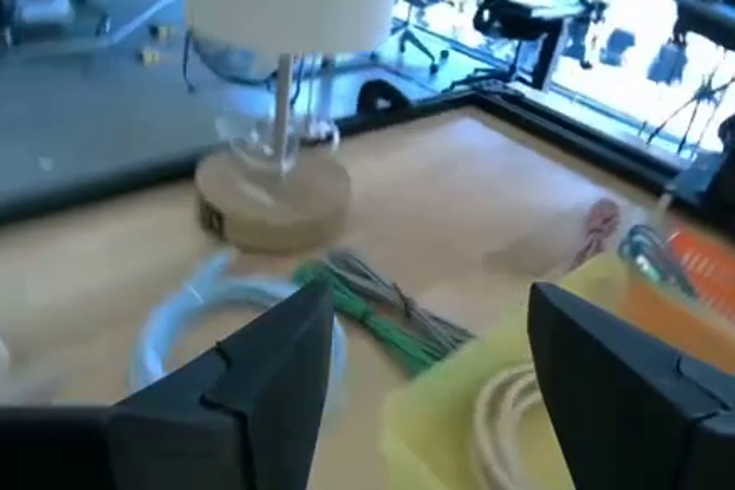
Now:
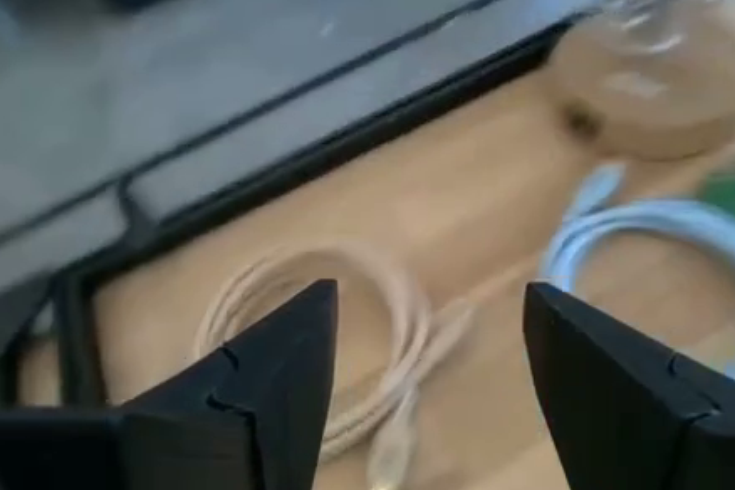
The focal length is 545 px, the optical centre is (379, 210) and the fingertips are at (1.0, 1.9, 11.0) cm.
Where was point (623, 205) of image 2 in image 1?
[229, 283]
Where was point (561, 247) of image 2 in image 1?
[164, 309]
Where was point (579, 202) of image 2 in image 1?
[191, 276]
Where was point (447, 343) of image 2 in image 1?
[23, 389]
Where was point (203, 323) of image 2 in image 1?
out of view
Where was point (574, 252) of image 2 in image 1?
[177, 317]
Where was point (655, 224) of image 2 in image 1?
[250, 294]
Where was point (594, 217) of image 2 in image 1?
[204, 290]
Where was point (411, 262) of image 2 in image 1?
[14, 324]
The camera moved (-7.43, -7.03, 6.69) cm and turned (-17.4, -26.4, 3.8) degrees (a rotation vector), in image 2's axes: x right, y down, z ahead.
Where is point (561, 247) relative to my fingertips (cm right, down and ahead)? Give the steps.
Match in image 1: (164, 309)
Lens distortion: small
Without the rotation = (164, 309) rotated by (17.4, 26.4, -3.8) degrees = (429, 143)
Disparity in x = 429 - 561 = -132 px
Pixels from centre = 429 - 379 = 50 px
Depth = (focal length * move right - pixels from centre * move ahead) / disparity = (545 * (-7.43) - 50 * 6.69) / (-132) = (-4049.35 - 334.5) / (-132) = -4383.85 / (-132) = 33.2 cm
Right of the camera = (x - centre x) * depth / focal length = (561 - 379) * 33.2 / 545 = 11.1 cm
Down from the camera = (y - centre y) * depth / focal length = (247 - 210) * 33.2 / 545 = 2.3 cm
Offset = (right, down, depth) - fingertips = (11.1, 2.3, 33.2) - (1.0, 1.9, 11.0) = (10.1, 0.4, 22.2) cm
Is that point where the fingertips would close? no
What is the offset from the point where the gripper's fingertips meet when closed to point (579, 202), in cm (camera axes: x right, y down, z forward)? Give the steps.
Match in image 1: (191, 276)
Lens distortion: small
Without the rotation = (191, 276) rotated by (17.4, 26.4, -3.8) degrees = (450, 111)
Disparity in x = 450 - 579 = -129 px
Pixels from centre = 450 - 379 = 71 px
Depth = (focal length * move right - pixels from centre * move ahead) / disparity = (545 * (-7.43) - 71 * 6.69) / (-129) = (-4049.35 - 474.99) / (-129) = -4524.34 / (-129) = 35.1 cm
Right of the camera = (x - centre x) * depth / focal length = (579 - 379) * 35.1 / 545 = 12.9 cm
Down from the camera = (y - centre y) * depth / focal length = (202 - 210) * 35.1 / 545 = -0.5 cm
Offset = (right, down, depth) - fingertips = (12.9, -0.5, 35.1) - (1.0, 1.9, 11.0) = (11.9, -2.4, 24.1) cm
Is that point where the fingertips would close? no
